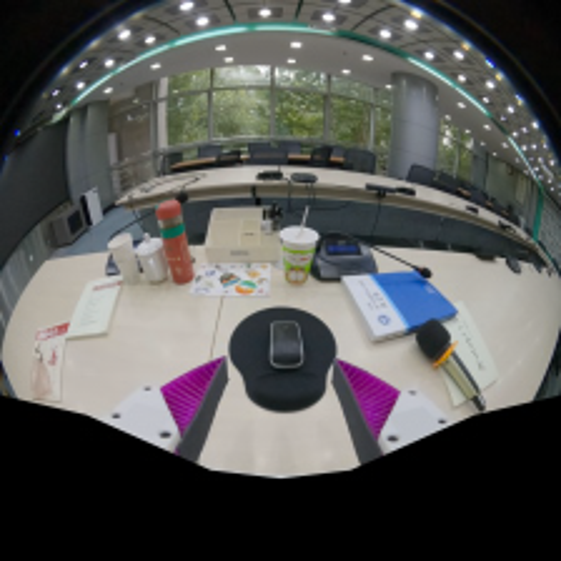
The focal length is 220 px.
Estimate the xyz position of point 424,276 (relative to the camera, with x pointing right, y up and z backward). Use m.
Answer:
(0.423, 0.009, -0.545)

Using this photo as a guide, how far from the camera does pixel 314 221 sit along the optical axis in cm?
205.3

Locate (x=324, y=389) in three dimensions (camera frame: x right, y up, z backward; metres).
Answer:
(0.075, -0.189, -0.340)

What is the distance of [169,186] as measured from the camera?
160.0cm

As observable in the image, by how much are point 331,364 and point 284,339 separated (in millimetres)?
103

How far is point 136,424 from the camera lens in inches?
2.38

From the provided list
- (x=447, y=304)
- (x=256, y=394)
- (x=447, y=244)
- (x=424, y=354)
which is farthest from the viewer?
(x=447, y=244)

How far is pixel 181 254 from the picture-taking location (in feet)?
1.698

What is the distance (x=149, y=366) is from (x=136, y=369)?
0.103ft

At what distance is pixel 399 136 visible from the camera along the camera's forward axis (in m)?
2.845

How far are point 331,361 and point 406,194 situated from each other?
1784 mm

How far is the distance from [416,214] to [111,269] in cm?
273.5

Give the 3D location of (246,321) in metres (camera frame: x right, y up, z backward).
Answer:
(-0.074, -0.090, -0.463)

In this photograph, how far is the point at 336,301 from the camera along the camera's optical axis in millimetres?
524

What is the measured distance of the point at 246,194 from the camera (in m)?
1.582

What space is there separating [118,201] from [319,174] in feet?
6.170

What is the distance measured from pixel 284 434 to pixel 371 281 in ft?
1.413

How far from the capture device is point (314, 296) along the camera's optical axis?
53.8cm

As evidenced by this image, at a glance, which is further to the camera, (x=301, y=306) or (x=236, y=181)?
(x=236, y=181)

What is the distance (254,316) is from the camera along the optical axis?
47.4 centimetres

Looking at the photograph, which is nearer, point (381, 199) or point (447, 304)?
point (447, 304)

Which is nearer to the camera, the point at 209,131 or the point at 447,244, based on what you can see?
the point at 447,244

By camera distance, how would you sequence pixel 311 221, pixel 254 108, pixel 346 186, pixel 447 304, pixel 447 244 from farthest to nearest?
1. pixel 254 108
2. pixel 447 244
3. pixel 311 221
4. pixel 346 186
5. pixel 447 304
